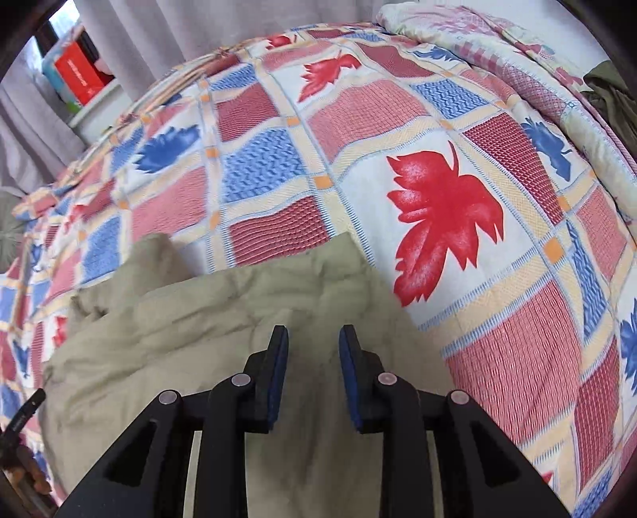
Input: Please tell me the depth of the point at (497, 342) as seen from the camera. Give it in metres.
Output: 0.129
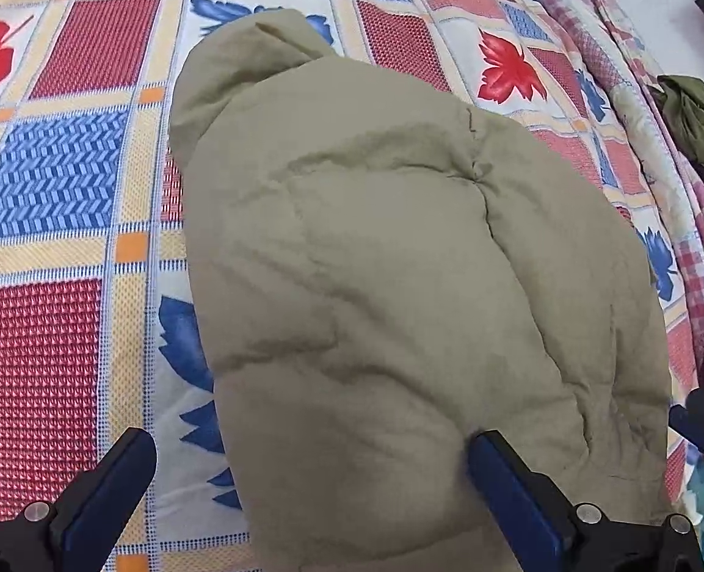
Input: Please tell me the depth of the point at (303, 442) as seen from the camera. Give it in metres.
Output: 0.108
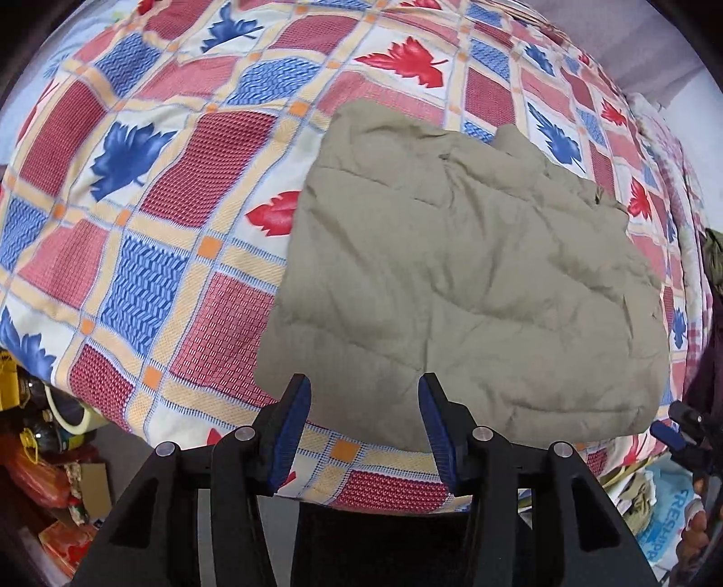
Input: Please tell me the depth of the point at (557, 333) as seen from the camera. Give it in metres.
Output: 0.193
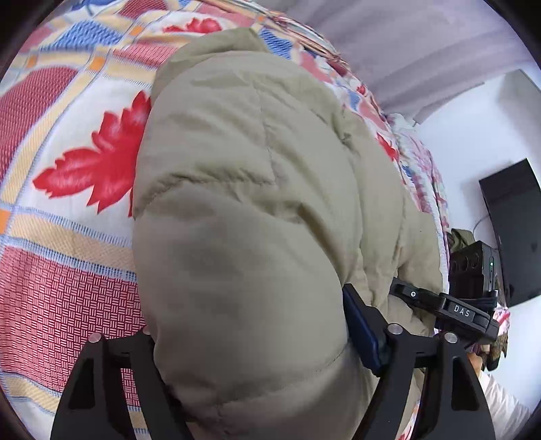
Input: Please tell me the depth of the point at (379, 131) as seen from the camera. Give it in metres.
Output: 0.566
